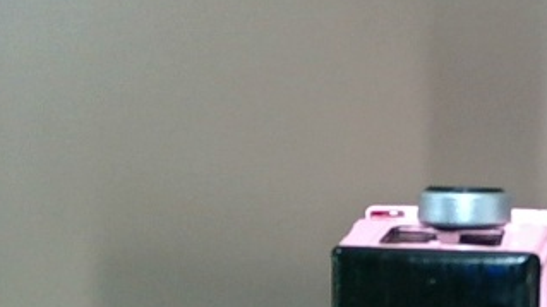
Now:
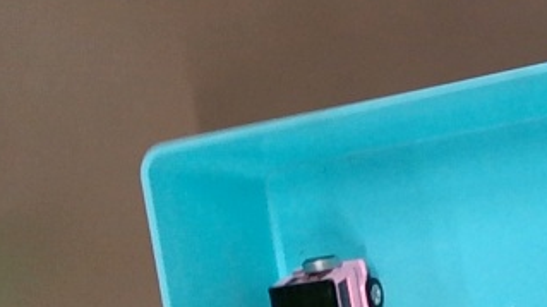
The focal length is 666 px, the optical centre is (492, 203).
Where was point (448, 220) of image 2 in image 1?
out of view
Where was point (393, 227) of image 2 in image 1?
out of view
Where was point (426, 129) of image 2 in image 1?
out of view
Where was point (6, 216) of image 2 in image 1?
out of view
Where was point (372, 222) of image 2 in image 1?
out of view
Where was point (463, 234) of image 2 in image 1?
out of view
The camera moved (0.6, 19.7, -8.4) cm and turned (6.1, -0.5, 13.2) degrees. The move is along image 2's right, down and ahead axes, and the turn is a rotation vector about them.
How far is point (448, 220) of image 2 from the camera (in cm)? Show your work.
In image 1: out of view, so can't triangulate
Depth by eye ≈ 40.8 cm
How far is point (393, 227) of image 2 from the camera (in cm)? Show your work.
In image 1: out of view, so can't triangulate
Depth by eye ≈ 41.6 cm
